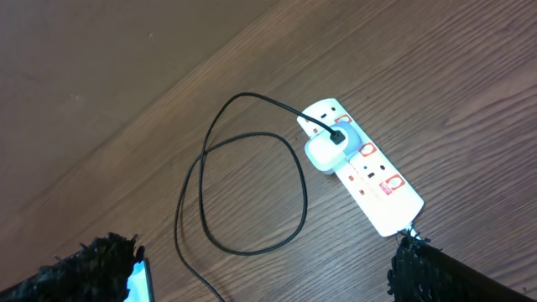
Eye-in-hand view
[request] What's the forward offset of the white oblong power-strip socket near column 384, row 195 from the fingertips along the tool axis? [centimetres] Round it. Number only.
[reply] 21
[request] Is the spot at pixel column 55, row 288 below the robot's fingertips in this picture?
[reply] yes
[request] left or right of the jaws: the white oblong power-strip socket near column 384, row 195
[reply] right
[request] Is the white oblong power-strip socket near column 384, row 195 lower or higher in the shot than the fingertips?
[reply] higher
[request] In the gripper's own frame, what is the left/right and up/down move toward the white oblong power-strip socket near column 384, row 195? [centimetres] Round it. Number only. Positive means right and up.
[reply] 14, -12
